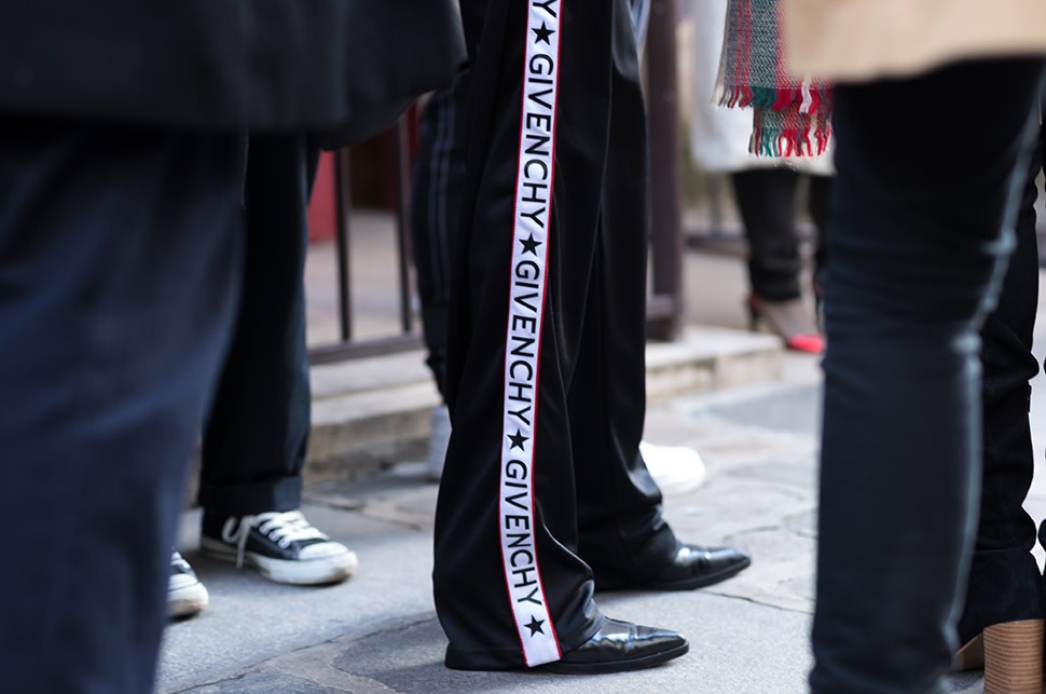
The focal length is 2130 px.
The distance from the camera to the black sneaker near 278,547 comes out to 10.5 ft.
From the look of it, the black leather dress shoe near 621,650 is 9.2 ft from the camera.
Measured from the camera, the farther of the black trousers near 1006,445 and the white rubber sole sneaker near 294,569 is the white rubber sole sneaker.
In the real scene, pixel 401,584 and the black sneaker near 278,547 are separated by 0.6 ft, point to point.
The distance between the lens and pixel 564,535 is 9.2 ft.
